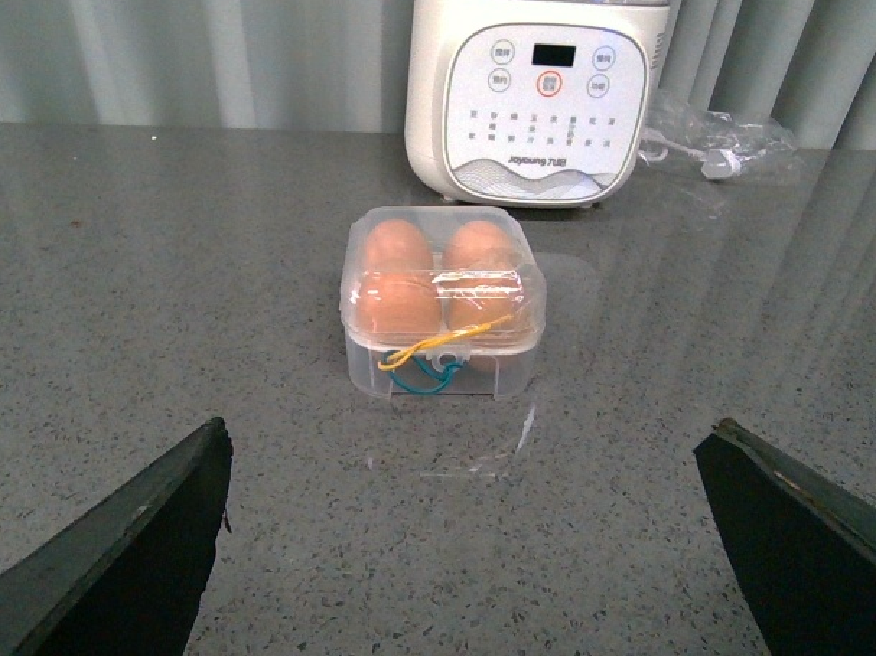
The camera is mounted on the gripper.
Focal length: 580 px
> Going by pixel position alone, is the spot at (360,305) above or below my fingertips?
Above.
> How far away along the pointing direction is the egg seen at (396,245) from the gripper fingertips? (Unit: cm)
20.9 centimetres.
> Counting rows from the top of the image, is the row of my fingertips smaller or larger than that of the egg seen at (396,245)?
Larger.
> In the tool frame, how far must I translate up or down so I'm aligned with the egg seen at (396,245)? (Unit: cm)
5.1 centimetres down.
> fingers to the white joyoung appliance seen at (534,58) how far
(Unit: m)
0.386 metres.
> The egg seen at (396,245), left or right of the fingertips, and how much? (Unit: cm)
1.8 centimetres left.
